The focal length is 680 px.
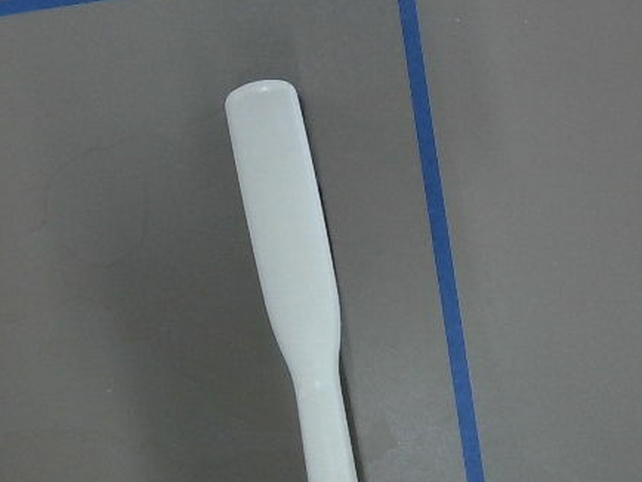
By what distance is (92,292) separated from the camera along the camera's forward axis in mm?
413

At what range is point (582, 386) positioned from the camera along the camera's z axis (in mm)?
395

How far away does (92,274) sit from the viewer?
41.3 centimetres

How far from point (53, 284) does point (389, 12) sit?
0.255m

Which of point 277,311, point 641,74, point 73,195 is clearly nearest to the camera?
point 277,311

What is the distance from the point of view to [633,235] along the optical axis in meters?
0.389

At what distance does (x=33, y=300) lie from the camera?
16.39 inches

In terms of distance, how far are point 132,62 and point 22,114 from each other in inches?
2.85

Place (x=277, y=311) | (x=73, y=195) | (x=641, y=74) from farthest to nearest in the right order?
(x=73, y=195) > (x=641, y=74) > (x=277, y=311)

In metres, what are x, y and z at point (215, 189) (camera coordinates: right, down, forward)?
(-0.062, -0.030, 0.406)

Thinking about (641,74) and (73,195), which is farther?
(73,195)

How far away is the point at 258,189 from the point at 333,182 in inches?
2.41

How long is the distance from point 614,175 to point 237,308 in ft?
0.766

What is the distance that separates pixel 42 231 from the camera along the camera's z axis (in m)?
0.414

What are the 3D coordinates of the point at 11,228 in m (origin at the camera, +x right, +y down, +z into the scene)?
(-0.184, -0.008, 0.415)

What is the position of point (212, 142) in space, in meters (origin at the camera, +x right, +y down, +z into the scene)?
(-0.064, -0.058, 0.405)

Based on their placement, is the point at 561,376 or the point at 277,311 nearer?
the point at 277,311

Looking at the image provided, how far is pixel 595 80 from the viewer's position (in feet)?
1.267

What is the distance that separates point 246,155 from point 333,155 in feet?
0.214

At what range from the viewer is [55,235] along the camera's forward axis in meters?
0.413

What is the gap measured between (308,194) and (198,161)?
8.6 cm

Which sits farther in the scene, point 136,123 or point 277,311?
point 136,123

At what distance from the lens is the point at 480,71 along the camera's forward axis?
0.391m
